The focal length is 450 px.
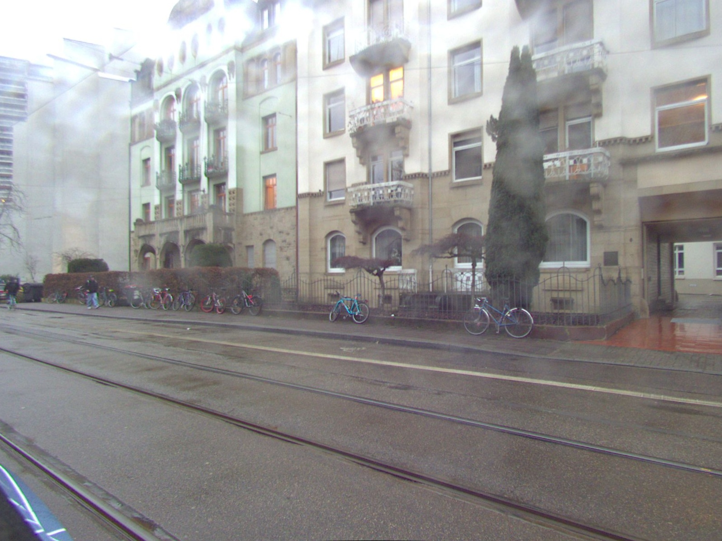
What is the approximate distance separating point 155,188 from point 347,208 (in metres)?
18.5

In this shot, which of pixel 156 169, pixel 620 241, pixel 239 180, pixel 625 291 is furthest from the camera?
pixel 156 169

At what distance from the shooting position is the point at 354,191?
2038 cm

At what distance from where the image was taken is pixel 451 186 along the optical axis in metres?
18.9

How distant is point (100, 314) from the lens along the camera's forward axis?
21540 mm

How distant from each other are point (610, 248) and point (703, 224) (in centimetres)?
472

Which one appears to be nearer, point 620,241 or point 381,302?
point 620,241

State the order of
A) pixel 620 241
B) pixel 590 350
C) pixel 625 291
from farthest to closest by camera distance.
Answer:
pixel 620 241
pixel 625 291
pixel 590 350

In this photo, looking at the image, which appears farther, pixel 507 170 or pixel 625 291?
pixel 625 291

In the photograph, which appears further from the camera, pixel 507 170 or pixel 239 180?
pixel 239 180

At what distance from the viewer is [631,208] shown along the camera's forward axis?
14.3 meters

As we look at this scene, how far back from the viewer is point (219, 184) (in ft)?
94.5

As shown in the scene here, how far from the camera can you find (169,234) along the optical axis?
95.7 ft

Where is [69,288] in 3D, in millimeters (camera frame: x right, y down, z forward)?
(-18711, 1097, 29583)

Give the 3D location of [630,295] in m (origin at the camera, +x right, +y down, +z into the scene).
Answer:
(8.43, 0.77, 13.80)

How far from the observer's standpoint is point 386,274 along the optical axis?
66.7 feet

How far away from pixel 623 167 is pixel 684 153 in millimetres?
1656

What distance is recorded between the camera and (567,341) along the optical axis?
1012 cm

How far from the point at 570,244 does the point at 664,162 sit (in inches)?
151

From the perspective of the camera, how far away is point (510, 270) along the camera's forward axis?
11.4 m

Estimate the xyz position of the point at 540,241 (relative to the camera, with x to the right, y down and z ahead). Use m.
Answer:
(4.58, -0.71, 11.30)

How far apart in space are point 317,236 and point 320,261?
1298 mm

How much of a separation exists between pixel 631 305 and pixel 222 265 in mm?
17357
